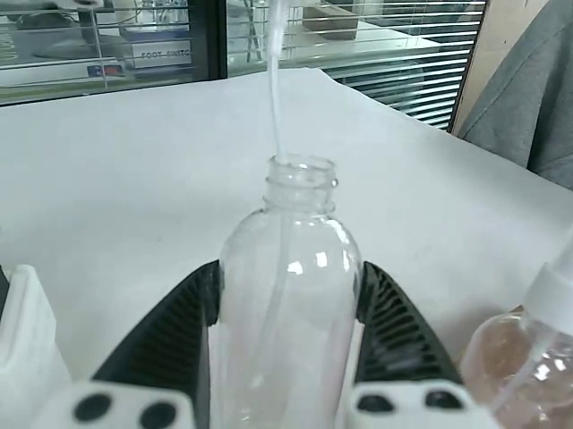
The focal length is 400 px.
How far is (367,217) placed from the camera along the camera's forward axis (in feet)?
1.20

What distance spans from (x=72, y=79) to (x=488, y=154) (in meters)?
0.70

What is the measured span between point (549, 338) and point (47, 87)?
0.83m

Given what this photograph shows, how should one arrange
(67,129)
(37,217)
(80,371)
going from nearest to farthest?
(80,371) < (37,217) < (67,129)

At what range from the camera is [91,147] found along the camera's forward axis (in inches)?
17.25

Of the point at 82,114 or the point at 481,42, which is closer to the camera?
the point at 82,114

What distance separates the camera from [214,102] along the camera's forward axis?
1.857ft

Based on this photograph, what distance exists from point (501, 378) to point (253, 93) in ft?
1.77

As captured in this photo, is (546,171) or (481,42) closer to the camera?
(546,171)

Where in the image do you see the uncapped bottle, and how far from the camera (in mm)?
(286, 278), 127 mm

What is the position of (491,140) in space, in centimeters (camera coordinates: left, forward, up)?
(-23.0, 47.7, 8.7)

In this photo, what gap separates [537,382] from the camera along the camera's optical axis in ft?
0.46

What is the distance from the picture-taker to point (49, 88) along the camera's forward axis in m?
0.72

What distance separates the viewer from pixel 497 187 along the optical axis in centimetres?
42.3

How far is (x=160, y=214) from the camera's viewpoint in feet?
1.15

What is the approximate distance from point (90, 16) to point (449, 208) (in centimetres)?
68.5

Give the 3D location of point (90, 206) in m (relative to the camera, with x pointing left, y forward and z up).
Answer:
(0.178, 0.351, 0.007)

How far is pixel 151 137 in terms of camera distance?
466mm
